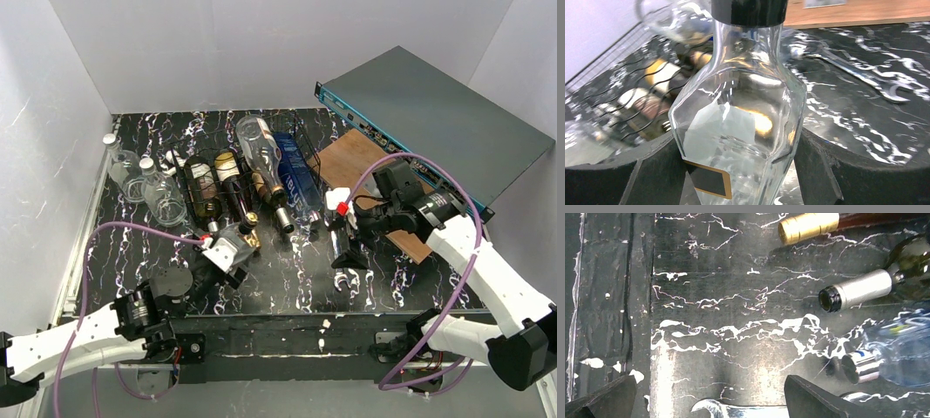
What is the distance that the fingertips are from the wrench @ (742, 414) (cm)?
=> 20.0
